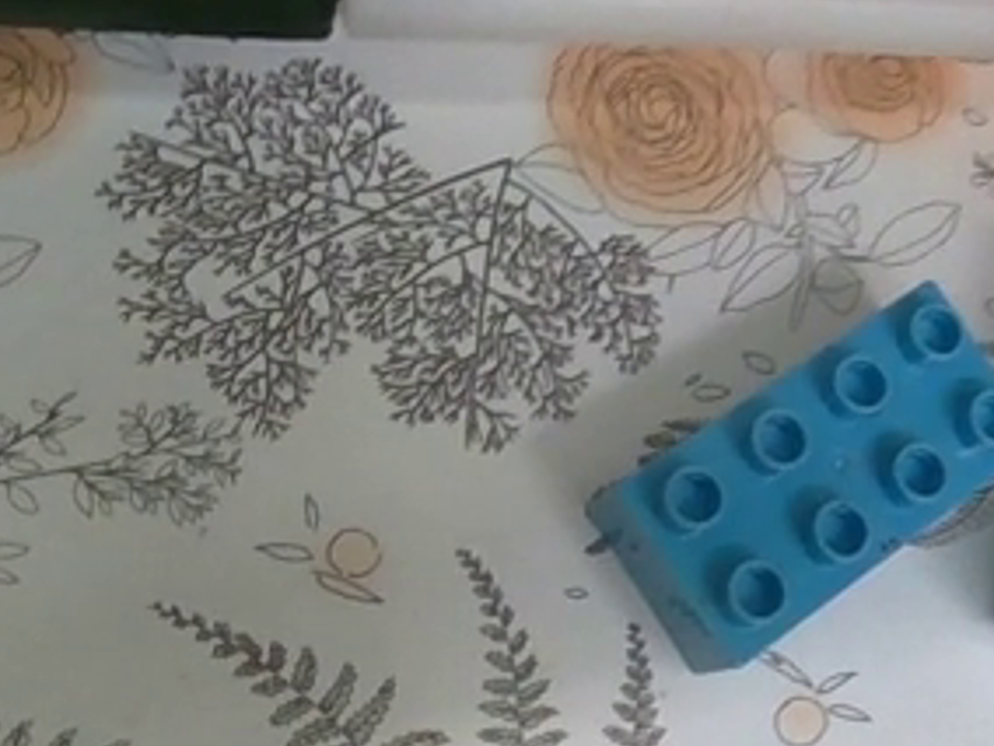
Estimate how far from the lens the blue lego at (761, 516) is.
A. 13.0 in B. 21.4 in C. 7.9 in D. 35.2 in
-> C.
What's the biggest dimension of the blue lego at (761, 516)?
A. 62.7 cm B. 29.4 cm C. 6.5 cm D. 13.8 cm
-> C.
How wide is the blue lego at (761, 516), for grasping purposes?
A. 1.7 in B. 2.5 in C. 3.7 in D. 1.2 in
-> D.
